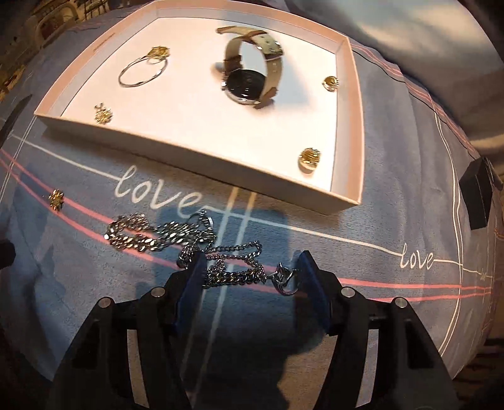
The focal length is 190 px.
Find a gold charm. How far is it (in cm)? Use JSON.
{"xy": [308, 160], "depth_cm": 13.7}
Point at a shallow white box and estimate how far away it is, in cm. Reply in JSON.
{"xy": [179, 120], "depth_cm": 13.2}
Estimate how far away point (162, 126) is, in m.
0.129
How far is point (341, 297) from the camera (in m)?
0.070
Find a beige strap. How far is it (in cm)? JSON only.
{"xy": [270, 49], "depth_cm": 9.6}
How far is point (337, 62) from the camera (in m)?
0.186
